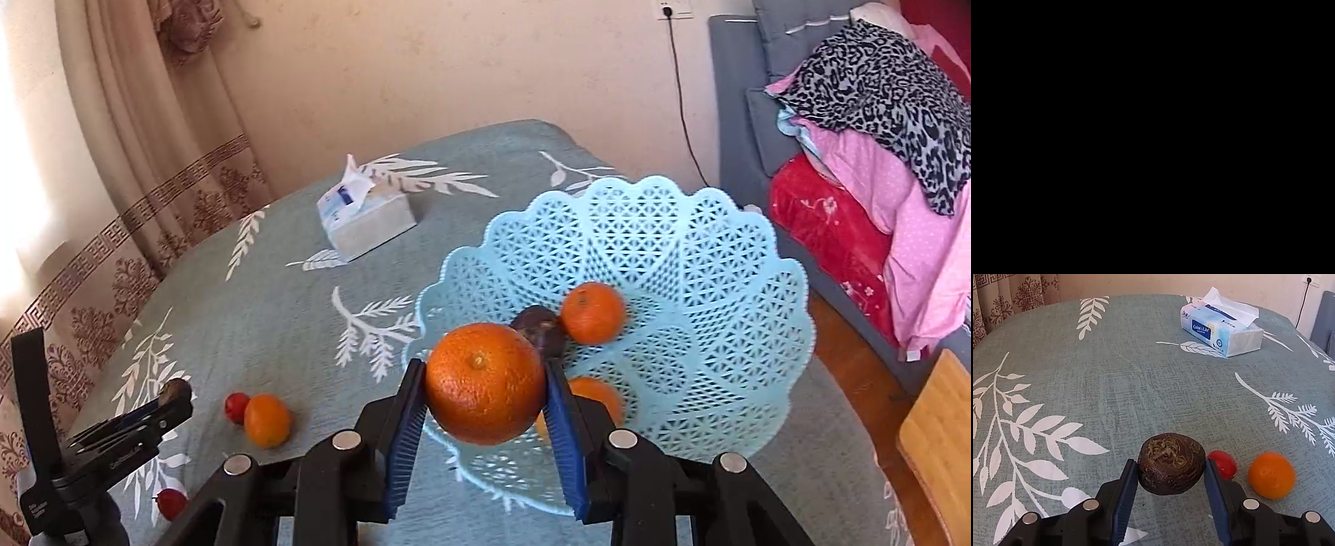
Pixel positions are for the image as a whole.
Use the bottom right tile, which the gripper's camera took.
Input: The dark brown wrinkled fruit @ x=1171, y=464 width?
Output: 1.5 inches
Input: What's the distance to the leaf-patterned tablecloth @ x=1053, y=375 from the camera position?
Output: 9.6 inches
